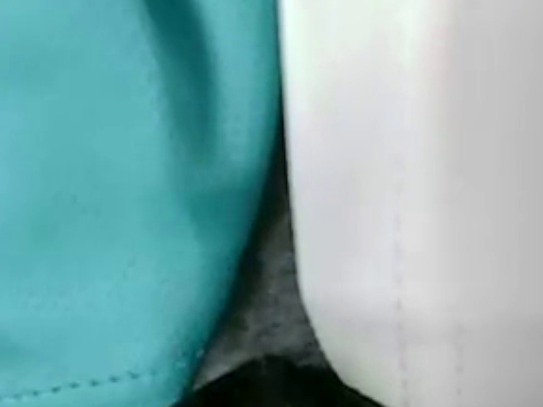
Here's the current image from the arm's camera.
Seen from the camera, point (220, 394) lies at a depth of 11.4 cm.
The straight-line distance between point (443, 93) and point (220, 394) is 4.9 cm.
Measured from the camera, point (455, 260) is 11.1 cm away.
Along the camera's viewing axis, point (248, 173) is 10.4 cm out.
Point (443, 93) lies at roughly 10.1 cm from the camera.
